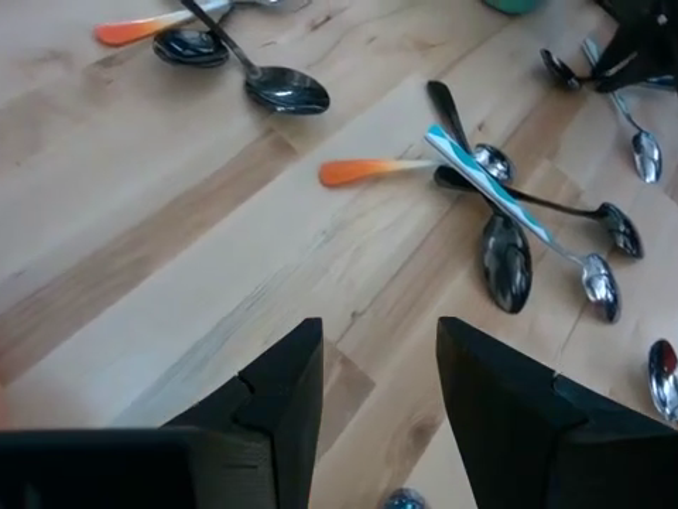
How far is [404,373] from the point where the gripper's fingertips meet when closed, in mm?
168

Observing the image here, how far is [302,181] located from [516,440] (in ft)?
0.809

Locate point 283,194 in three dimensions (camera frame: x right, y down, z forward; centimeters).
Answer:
(-3.5, -3.8, 29.2)

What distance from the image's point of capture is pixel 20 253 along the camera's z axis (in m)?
0.227

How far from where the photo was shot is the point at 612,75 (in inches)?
17.53

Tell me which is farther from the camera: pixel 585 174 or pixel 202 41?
pixel 585 174

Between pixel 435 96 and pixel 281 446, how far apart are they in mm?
360

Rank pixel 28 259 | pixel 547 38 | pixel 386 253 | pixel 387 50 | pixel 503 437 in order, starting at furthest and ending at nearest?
pixel 547 38 > pixel 387 50 > pixel 386 253 > pixel 28 259 > pixel 503 437

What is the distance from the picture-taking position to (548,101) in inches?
16.89

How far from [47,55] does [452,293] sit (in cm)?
29.4

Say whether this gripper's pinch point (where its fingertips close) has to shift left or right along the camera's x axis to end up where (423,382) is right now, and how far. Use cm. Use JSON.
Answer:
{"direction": "right", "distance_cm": 3.9}

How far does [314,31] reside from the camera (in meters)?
0.364

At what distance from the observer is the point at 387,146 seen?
338 mm

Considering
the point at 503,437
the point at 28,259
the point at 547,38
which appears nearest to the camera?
the point at 503,437

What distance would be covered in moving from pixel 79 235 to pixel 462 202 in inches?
9.86

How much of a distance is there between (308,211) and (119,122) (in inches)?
4.96

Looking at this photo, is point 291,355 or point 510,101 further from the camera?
point 510,101

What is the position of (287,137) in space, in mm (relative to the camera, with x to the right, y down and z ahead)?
(-35, -79, 311)

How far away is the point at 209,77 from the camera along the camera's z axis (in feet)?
1.023

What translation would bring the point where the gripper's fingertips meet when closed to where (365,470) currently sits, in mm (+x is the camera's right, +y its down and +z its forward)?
(3, 92, 128)

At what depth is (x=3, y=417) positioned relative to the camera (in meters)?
0.189

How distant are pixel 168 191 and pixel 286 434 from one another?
0.759ft

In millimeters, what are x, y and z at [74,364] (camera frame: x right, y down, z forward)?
(-125, 52, 214)

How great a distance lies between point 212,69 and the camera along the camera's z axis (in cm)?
31.5

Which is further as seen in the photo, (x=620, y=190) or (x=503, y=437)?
(x=620, y=190)

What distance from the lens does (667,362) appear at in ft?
1.018

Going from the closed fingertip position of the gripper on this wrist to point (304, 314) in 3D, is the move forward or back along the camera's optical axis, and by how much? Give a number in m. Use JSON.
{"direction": "forward", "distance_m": 0.153}
